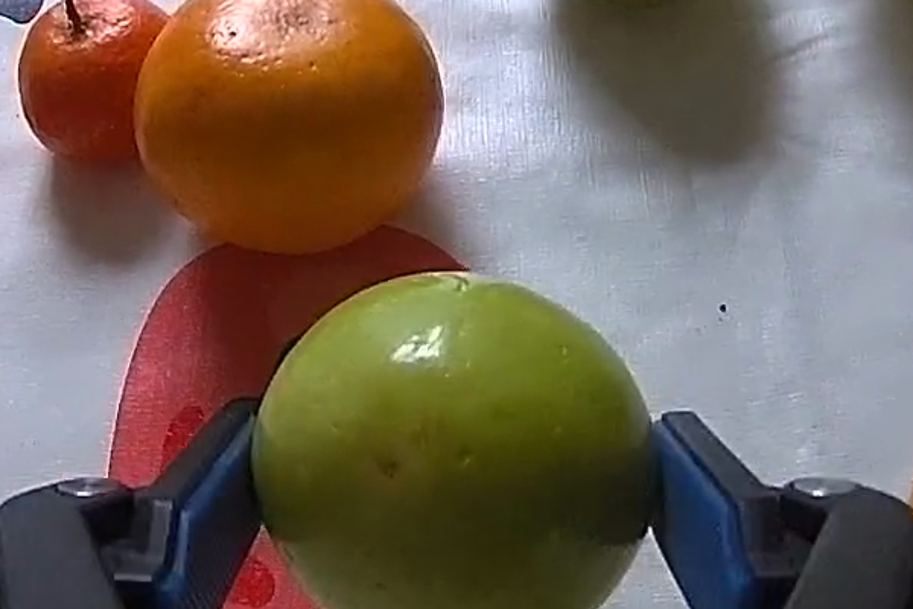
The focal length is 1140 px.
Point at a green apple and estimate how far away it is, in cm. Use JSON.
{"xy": [451, 442], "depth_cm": 11.7}
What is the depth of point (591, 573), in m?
0.12
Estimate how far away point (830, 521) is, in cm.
9.3
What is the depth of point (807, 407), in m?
0.20
